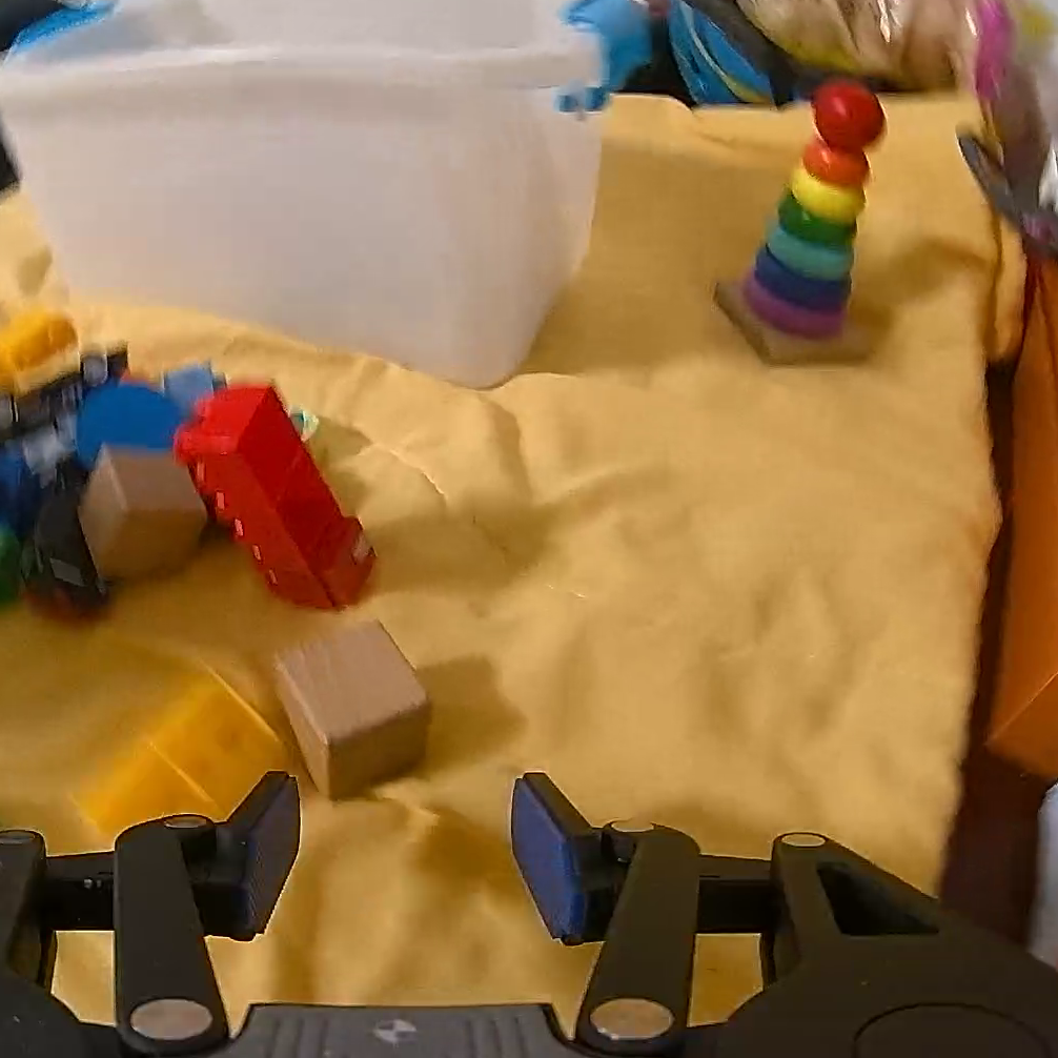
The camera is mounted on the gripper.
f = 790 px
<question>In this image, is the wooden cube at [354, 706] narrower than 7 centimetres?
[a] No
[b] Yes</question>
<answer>b</answer>
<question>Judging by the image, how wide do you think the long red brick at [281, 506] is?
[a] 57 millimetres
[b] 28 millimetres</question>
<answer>b</answer>
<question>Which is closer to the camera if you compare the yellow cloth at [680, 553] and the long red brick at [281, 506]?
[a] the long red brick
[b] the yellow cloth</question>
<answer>a</answer>
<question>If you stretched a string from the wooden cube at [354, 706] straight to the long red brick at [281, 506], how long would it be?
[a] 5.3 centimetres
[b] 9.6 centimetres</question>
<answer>a</answer>
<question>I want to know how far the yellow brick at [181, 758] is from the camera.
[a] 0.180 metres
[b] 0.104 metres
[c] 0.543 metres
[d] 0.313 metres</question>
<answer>a</answer>
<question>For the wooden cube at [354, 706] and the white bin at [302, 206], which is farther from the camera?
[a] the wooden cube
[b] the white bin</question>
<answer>b</answer>
